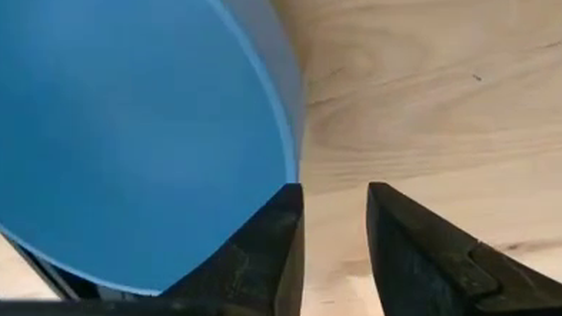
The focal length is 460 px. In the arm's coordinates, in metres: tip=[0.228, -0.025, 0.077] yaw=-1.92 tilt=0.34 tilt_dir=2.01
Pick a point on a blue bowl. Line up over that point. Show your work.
Blue bowl: at (76, 77)
Where the gripper would land: (374, 51)
Error right in the image ~ -0.126 m
Error up in the image ~ -0.018 m
Image right, in the arm's axes = (cos(yaw), sin(yaw)) = (cos(-1.92), sin(-1.92)) = (-0.342, -0.940)
Image up, in the arm's axes = (-sin(yaw), cos(yaw)) = (0.940, -0.342)
Move = error right * image right + error up * image up = -0.126 * (-0.342, -0.940) + (-0.018) * (0.940, -0.342) = (0.026, 0.125) m
Goal = tip + move = (0.228, -0.025) + (0.026, 0.125) = (0.254, 0.100) m
Distance to move = sqrt(0.026**2 + 0.125**2) = 0.128 m
Lined up before moving (within 0.02 m)? 0.128 >= 0.02, so no
